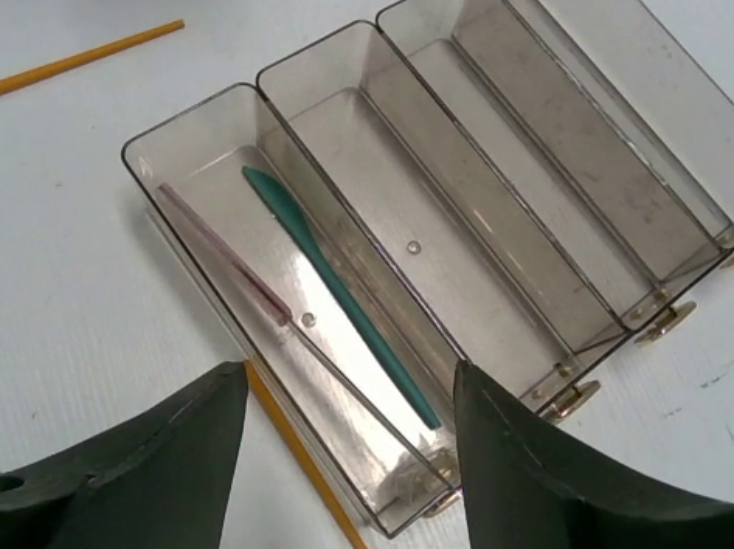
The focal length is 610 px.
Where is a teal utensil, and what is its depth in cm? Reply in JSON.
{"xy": [278, 200], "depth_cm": 36.1}
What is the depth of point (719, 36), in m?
0.453
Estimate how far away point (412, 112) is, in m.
0.360
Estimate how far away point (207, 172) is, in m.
0.361
